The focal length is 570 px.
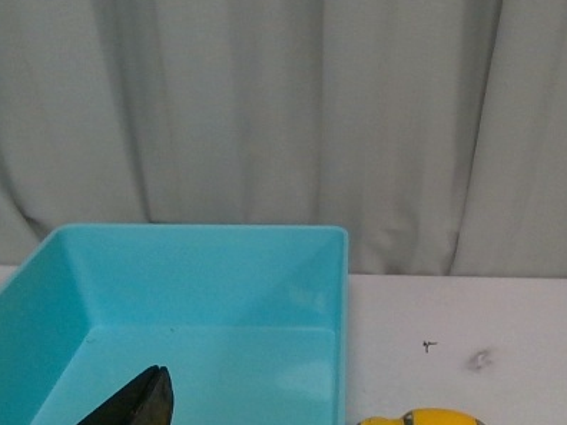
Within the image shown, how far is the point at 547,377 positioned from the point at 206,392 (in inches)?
11.05

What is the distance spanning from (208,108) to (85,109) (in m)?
0.103

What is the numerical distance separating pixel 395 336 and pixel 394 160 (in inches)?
6.27

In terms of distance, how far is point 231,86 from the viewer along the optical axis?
0.485m

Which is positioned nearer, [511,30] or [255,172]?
[511,30]

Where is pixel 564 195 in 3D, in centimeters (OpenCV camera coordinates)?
(26.0, -1.6, 50.7)

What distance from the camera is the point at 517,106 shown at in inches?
18.08

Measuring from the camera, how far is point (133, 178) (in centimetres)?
53.5

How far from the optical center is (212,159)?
52.3 centimetres

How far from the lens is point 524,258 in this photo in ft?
1.846

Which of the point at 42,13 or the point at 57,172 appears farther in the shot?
the point at 57,172

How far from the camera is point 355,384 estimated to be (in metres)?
0.456

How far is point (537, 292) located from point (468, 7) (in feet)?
0.951

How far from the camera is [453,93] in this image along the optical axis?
0.472m

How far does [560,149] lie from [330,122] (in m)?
0.201

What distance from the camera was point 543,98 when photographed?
453mm

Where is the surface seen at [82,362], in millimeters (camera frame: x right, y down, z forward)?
(-168, 127, 491)

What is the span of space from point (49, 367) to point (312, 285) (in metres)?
0.219

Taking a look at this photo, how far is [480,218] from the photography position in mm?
535

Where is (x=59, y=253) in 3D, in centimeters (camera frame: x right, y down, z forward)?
(-18.3, 3.5, 48.9)

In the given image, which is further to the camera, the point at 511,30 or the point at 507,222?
the point at 507,222
